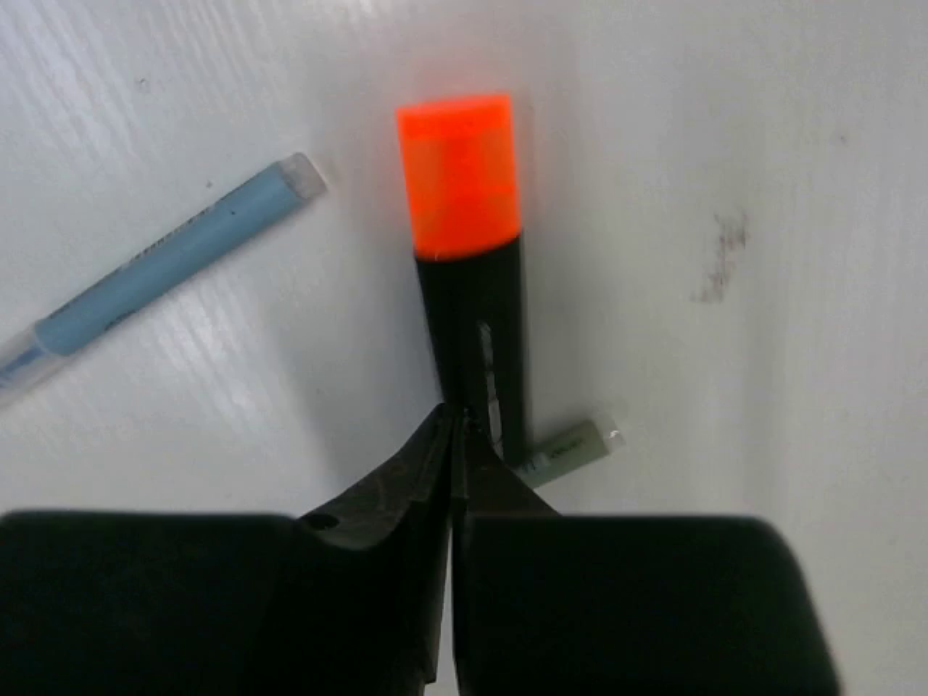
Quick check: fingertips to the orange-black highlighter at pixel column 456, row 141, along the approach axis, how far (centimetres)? Approximately 3.0 centimetres
